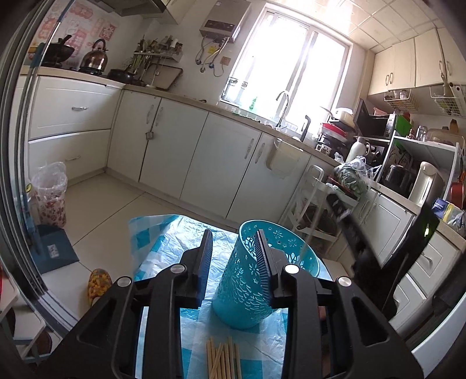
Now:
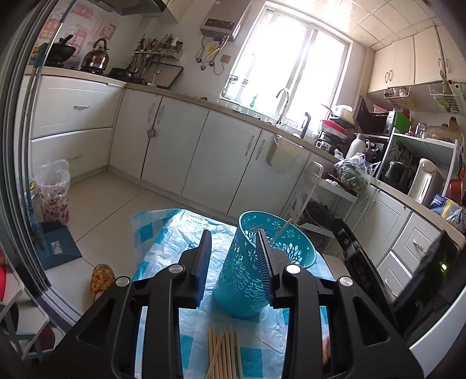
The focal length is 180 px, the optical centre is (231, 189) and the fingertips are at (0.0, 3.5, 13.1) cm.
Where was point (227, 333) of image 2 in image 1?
[226, 346]
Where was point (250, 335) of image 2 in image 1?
[250, 346]
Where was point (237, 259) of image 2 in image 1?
[237, 272]
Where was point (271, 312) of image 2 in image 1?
[271, 322]
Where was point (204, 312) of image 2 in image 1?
[203, 323]
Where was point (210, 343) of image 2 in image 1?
[209, 355]
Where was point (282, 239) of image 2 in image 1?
[284, 248]
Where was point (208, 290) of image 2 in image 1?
[207, 301]
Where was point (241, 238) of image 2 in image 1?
[241, 249]
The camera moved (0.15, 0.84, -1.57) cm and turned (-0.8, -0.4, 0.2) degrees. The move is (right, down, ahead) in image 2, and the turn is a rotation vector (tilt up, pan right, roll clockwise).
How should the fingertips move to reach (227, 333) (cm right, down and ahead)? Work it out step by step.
Same point in image 1: (226, 346)
Lens distortion: too large to triangulate
Depth ≈ 21.2 cm
Right of the camera ≈ -0.7 cm
Down from the camera ≈ 22.4 cm
From the fingertips = (right, down, depth) - fingertips = (-0.7, 22.4, 21.2) - (0.0, 3.5, 13.1) = (-0.7, 18.9, 8.1) cm
Is that point where the fingertips would close? no
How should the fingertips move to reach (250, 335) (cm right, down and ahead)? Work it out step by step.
Same point in image 1: (250, 346)
Lens distortion: too large to triangulate
Depth ≈ 22.2 cm
Right of the camera ≈ 3.0 cm
Down from the camera ≈ 23.9 cm
From the fingertips = (right, down, depth) - fingertips = (3.0, 23.9, 22.2) - (0.0, 3.5, 13.1) = (3.0, 20.4, 9.1) cm
Is that point where the fingertips would close? no
